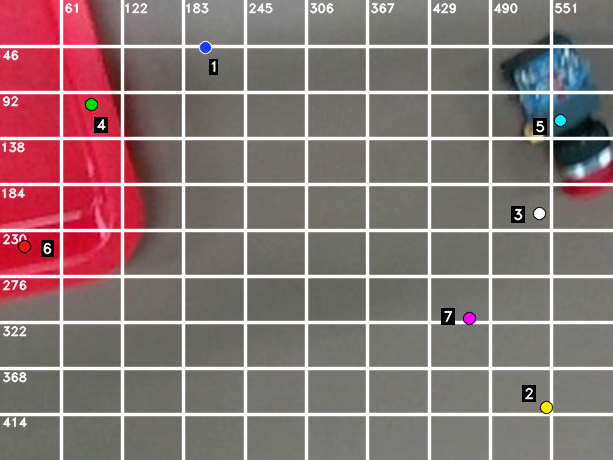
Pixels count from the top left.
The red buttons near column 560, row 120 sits 0.431 m from the camera.
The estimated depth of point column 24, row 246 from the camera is 0.447 m.
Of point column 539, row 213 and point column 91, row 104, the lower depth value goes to point column 91, row 104.
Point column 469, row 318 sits 0.496 m from the camera.
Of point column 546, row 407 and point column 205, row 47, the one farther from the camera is point column 546, row 407.
